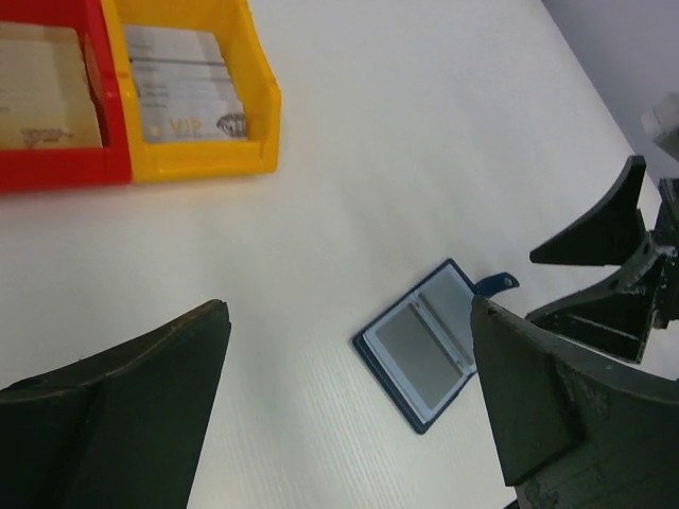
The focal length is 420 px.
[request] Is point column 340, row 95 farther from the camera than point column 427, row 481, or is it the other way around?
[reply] From the camera's viewpoint, the farther of point column 340, row 95 and point column 427, row 481 is point column 340, row 95.
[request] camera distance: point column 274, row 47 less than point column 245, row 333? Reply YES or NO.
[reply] NO.
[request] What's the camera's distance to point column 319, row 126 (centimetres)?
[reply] The camera is separated from point column 319, row 126 by 45.3 centimeters.
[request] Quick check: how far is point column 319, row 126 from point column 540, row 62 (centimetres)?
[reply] Going straight from point column 319, row 126 to point column 540, row 62 covers 48.1 centimeters.
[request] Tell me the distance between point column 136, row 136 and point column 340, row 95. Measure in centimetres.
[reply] distance from point column 136, row 136 to point column 340, row 95 is roughly 25.1 centimeters
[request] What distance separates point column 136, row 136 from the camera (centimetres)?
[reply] Seen from the camera, point column 136, row 136 lies at a depth of 30.7 centimeters.
